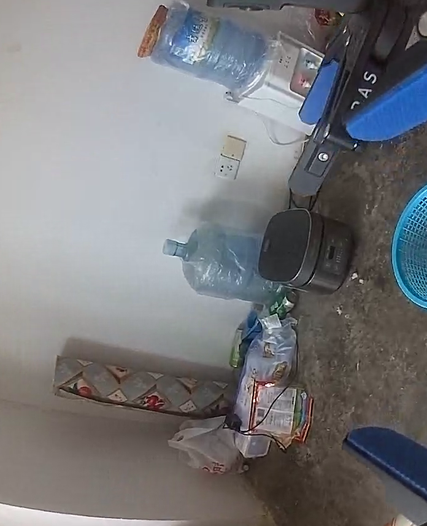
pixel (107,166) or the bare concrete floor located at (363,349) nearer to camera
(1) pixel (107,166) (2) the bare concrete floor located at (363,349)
2
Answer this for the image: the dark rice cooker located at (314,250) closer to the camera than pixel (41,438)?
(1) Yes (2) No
1
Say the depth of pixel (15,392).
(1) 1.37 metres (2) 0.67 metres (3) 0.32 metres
1
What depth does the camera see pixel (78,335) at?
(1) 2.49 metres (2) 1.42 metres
2
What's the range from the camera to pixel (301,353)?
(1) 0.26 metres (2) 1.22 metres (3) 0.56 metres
2
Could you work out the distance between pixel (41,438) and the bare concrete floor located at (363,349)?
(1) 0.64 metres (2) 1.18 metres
2
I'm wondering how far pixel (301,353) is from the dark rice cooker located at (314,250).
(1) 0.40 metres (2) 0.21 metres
1
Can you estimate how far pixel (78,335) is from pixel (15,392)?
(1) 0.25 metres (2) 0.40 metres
2
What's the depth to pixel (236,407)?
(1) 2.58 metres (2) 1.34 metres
2
